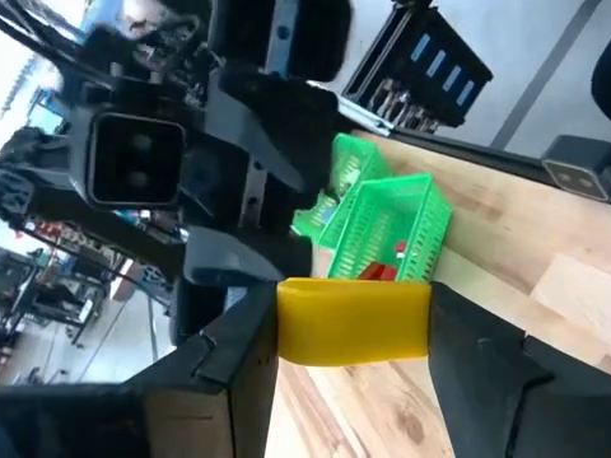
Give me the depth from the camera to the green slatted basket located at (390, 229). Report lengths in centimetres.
50.4 centimeters.
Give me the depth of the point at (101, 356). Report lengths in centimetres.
432.0 centimeters.
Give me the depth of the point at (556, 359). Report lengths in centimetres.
6.3 centimeters.
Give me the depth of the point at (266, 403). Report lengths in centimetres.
6.8 centimeters.
